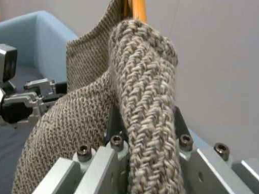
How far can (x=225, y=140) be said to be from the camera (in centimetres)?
61.6

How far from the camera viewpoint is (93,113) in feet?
0.49

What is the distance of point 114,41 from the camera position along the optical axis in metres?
0.12

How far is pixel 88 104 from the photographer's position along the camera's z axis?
151 mm

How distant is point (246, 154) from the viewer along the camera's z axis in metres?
0.57
